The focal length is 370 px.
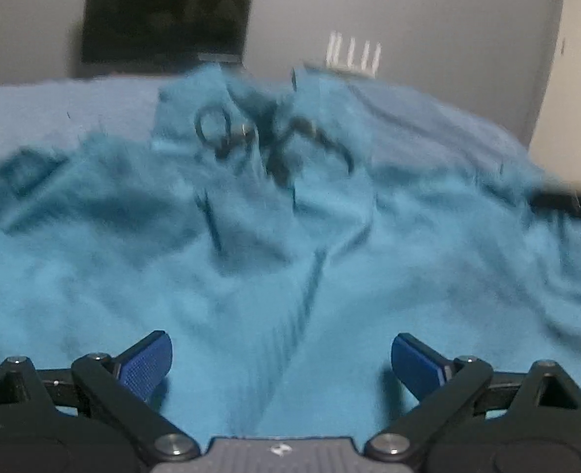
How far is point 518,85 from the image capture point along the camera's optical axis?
204.5 cm

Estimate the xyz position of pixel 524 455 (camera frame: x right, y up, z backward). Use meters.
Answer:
(0.043, -0.039, -0.047)

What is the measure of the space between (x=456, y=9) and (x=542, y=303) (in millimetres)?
2182

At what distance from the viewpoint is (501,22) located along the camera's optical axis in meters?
1.788

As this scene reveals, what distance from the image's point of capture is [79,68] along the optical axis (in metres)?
1.434

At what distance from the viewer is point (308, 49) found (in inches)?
66.18

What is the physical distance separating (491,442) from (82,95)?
773 mm

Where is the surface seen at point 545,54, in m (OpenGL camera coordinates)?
(1.901, 1.371, -1.968)

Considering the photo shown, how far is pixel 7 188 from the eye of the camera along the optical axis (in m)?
0.188

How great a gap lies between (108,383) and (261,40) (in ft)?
6.010

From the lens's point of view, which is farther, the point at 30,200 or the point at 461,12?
the point at 461,12

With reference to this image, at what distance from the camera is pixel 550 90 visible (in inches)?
83.52

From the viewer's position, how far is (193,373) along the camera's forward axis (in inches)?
6.38

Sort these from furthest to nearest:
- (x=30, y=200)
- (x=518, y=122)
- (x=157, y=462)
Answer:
(x=518, y=122) → (x=30, y=200) → (x=157, y=462)

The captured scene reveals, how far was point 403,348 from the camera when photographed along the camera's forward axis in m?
0.132

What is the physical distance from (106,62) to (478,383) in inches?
70.16

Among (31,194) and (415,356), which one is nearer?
(415,356)

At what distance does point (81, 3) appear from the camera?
128.1 cm

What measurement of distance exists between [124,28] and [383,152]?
1440 mm

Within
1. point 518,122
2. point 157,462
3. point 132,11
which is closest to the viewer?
point 157,462

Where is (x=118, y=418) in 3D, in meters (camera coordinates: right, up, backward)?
(-0.036, -0.038, -0.063)

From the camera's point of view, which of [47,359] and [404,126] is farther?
[404,126]

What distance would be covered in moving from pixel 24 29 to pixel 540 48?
3.242 meters
